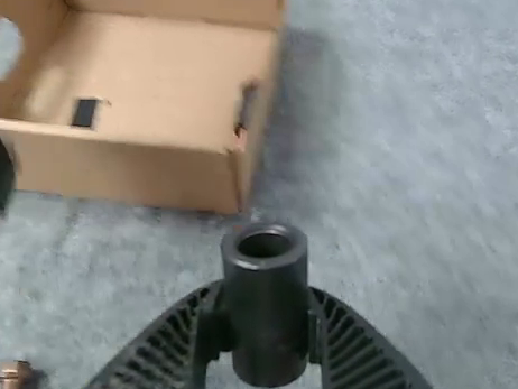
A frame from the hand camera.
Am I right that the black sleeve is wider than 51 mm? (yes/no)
No.
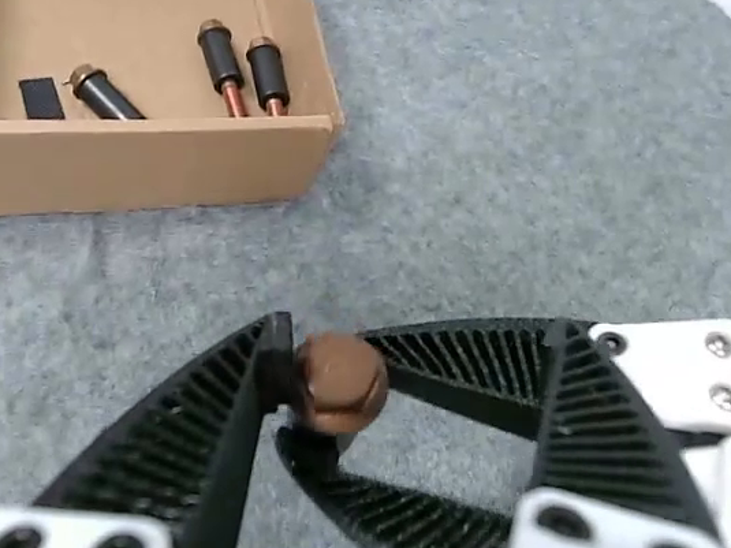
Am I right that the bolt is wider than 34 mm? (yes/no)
No.
